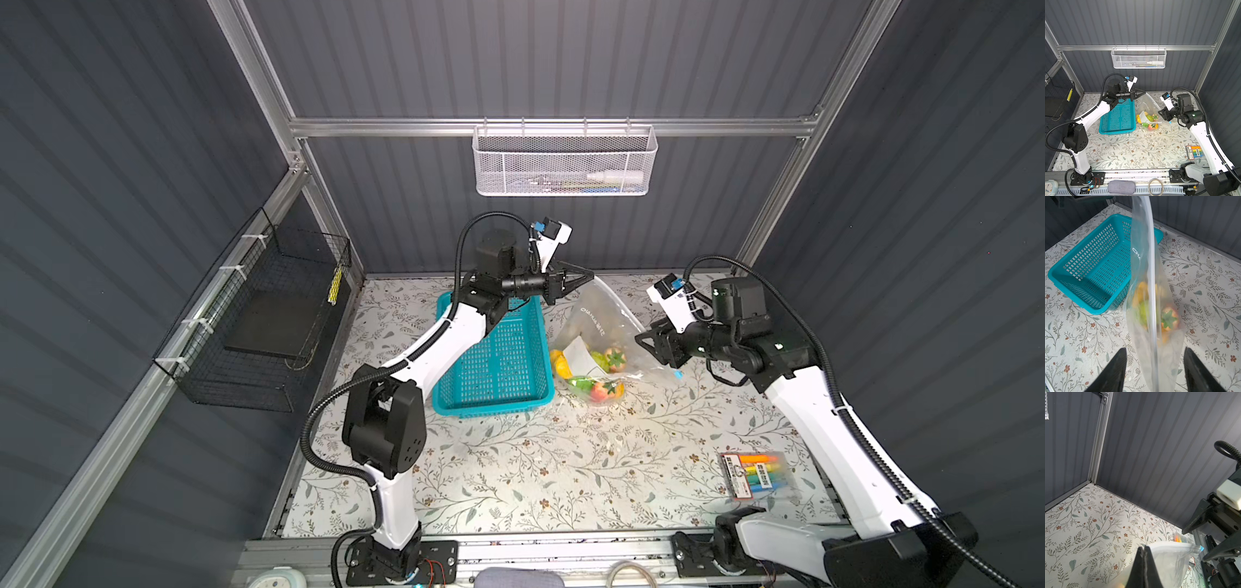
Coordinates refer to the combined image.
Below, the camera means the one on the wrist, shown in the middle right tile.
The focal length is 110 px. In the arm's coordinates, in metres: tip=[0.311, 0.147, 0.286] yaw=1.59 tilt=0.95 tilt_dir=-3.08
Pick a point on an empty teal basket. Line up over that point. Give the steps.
Empty teal basket: at (1055, 281)
Going straight down, the gripper lands at: (1159, 353)
Offset right in the image ≈ -0.322 m
Offset up in the image ≈ 0.192 m
Image right, in the arm's axes = (cos(yaw), sin(yaw)) = (cos(1.59), sin(1.59)) = (-0.019, 1.000)
Image up, in the arm's axes = (-sin(yaw), cos(yaw)) = (-1.000, -0.019)
Move = offset right * image right + offset up * image up = -0.322 * (-0.019, 1.000) + 0.192 * (-1.000, -0.019) = (-0.186, -0.326) m
Target = tip + move = (0.311, 0.147) + (-0.186, -0.326) = (0.125, -0.179) m
Length of the move = sqrt((-0.186)^2 + (-0.326)^2) = 0.375 m
Lined up before the move (within 0.02 m)? 0.375 >= 0.02, so no
